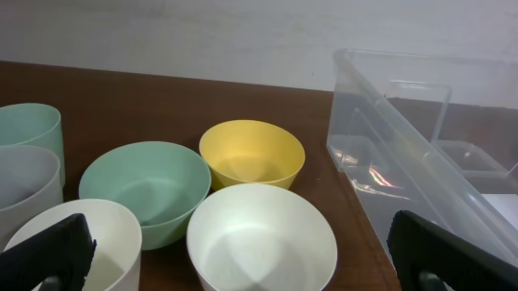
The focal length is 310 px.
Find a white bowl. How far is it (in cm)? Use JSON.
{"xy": [263, 246], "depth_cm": 28.7}
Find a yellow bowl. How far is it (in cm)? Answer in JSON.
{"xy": [253, 153], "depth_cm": 40.9}
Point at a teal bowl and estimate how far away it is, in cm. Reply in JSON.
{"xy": [150, 176], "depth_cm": 34.8}
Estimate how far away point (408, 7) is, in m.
0.550
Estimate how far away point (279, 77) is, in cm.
62.0
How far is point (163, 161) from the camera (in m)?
0.345
